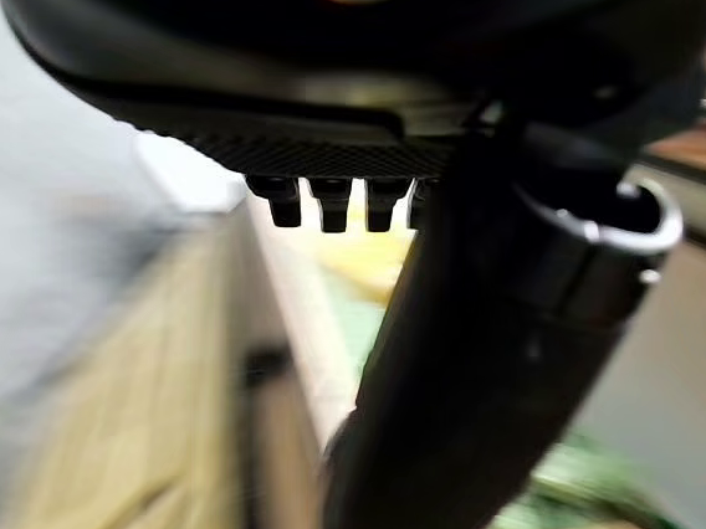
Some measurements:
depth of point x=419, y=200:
0.135 meters.
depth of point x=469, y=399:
0.061 meters.
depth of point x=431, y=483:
0.071 meters.
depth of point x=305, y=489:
0.181 meters.
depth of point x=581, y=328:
0.053 meters.
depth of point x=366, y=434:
0.073 meters.
